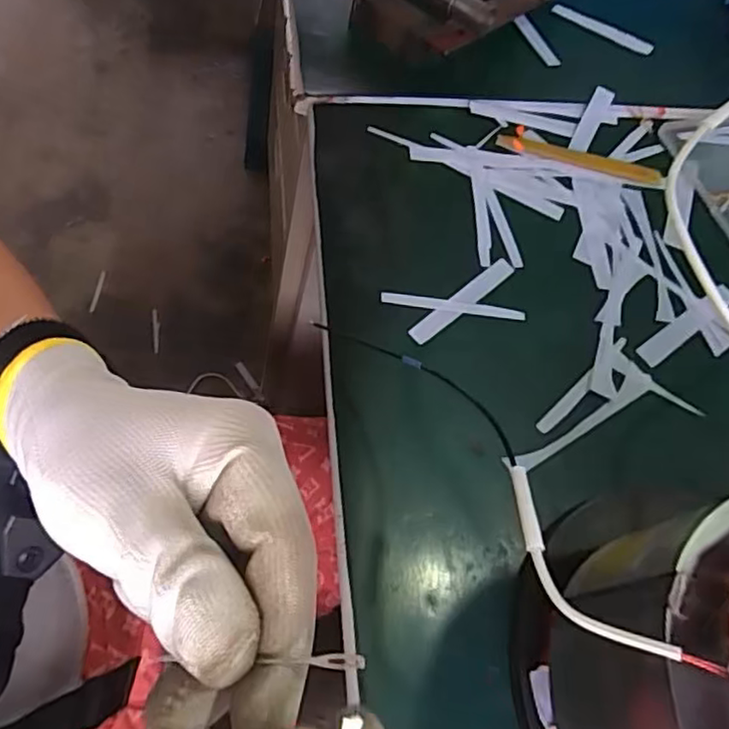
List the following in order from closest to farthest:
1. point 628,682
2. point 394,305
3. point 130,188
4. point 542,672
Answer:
point 628,682 < point 542,672 < point 394,305 < point 130,188

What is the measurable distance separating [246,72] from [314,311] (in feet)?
3.453

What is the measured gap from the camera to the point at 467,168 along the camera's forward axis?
492mm

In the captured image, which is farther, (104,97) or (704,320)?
(104,97)

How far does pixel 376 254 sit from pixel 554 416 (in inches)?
6.09

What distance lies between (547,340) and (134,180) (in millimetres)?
1216

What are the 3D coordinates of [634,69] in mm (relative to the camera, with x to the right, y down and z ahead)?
(242, -273, 568)

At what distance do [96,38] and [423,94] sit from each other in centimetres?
152.5

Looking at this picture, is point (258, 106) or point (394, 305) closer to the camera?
point (394, 305)

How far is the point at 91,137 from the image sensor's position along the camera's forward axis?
4.528ft

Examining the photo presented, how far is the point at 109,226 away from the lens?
51.90 inches

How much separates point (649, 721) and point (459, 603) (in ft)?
0.328

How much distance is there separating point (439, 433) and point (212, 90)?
143.3 cm

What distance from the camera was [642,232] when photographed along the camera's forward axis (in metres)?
0.499

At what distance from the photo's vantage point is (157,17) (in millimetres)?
1605

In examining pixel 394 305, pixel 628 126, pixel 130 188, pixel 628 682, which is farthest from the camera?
pixel 130 188

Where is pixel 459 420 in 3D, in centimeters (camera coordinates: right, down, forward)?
(5.6, 3.1, 41.3)

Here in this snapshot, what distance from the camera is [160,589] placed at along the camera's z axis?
0.545 feet

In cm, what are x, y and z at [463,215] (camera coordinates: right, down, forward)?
(7.1, -11.6, 46.7)

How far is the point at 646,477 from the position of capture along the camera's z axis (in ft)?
1.351

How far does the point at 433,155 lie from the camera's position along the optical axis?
19.24 inches

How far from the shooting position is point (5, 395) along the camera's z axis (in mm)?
230

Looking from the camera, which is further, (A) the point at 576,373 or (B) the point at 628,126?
(B) the point at 628,126
